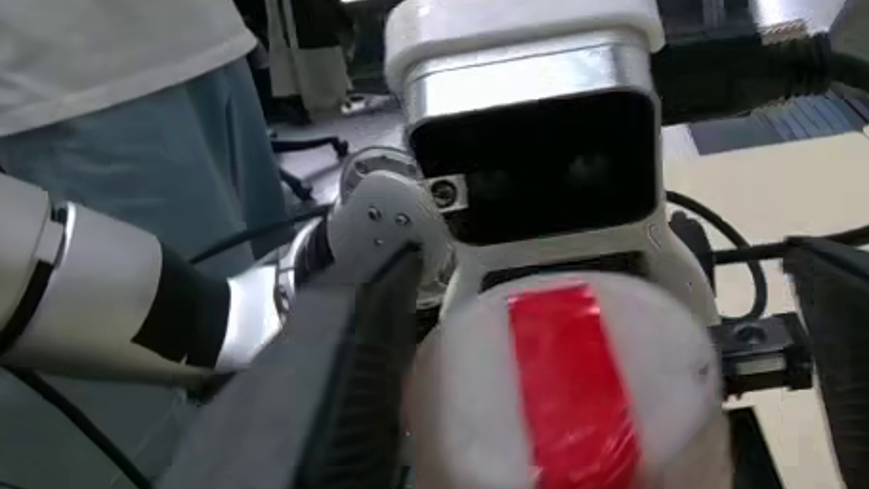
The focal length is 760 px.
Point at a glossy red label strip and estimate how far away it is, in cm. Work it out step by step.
Location: (573, 396)
Edge pixels: (531, 437), (631, 421)
Apparent size = sqrt((631 - 531)^2 + (437 - 421)^2) = 101 px
Physical size ≈ 1.1 cm
Distance = focal length * physical size / apparent size = 760 * 1.1 / 101 = 8.3 cm
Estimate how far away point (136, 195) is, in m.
0.866
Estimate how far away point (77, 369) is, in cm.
30.9
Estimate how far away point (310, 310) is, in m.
0.078
